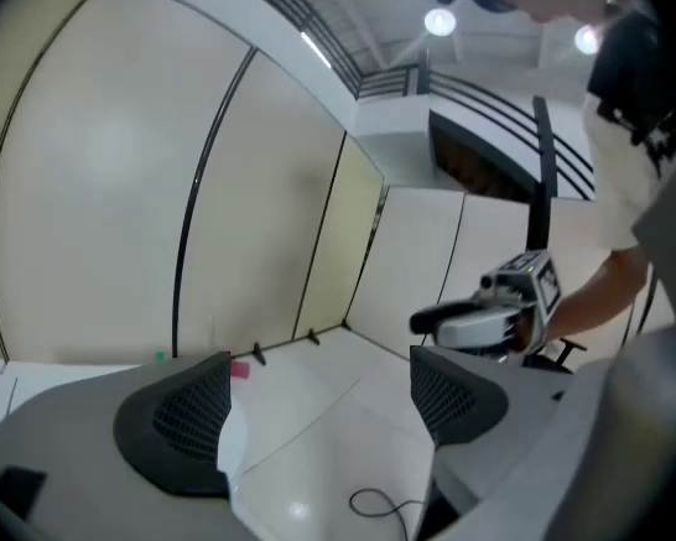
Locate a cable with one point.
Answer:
(383, 508)

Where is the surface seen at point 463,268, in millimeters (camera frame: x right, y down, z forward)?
(1243, -14, 1688)

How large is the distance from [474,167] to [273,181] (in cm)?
312.8

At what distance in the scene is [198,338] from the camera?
33.21 inches

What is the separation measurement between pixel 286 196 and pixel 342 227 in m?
0.693

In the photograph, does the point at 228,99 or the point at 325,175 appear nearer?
the point at 228,99

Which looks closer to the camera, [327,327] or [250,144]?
[250,144]

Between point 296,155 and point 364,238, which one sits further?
point 364,238

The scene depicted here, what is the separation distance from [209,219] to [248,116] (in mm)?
562

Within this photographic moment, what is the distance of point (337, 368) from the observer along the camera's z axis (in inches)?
53.81

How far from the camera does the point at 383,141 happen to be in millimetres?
2290

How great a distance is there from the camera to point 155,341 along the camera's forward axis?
64.5 centimetres

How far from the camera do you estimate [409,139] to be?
2.109 metres

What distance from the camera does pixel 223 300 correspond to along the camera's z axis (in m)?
0.923

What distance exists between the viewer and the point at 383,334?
199.5 cm

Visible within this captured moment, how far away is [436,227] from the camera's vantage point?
1856mm

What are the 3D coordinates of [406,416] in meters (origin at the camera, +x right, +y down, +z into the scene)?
(0.427, 0.890, 0.961)

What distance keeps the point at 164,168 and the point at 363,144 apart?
2639 millimetres
